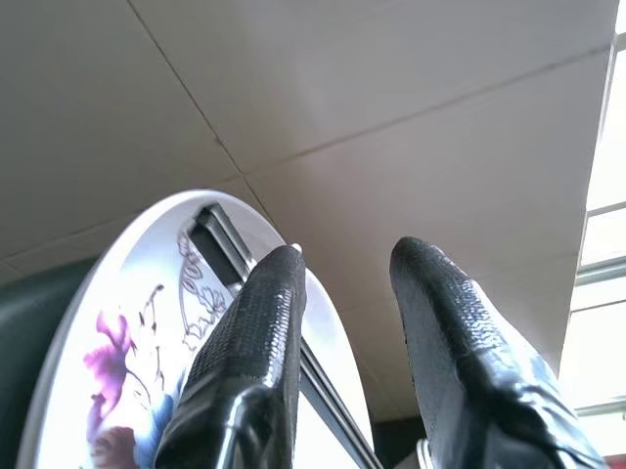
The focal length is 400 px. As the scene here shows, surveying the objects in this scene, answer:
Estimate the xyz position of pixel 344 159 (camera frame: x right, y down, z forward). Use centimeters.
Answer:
(2.5, -5.5, 31.0)

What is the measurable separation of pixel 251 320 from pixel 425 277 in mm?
35

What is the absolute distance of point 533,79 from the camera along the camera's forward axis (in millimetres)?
265

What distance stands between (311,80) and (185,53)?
81 millimetres

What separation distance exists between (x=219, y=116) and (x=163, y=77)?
43 mm

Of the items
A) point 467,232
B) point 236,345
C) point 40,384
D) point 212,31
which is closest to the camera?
point 236,345

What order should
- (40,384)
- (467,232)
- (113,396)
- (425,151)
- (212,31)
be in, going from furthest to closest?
(467,232)
(425,151)
(212,31)
(113,396)
(40,384)

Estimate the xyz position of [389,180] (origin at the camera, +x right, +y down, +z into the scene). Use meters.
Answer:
(0.063, -0.041, 0.326)

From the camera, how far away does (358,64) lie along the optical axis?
254 mm

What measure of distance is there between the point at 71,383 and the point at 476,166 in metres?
0.30

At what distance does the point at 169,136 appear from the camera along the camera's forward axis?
0.29m

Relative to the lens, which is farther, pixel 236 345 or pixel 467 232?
pixel 467 232

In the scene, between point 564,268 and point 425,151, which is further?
point 564,268

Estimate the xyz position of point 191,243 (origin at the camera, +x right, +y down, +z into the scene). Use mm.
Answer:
(-57, 7, 185)

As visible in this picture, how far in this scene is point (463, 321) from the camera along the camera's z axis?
2.54 inches

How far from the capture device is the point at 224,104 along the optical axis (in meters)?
0.27

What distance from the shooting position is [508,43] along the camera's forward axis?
0.25 m

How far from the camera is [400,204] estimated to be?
34.6cm

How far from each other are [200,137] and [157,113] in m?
0.03

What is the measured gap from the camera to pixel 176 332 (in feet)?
0.55

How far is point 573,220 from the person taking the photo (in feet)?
1.21

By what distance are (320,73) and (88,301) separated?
204 mm

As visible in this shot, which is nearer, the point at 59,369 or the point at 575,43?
the point at 59,369
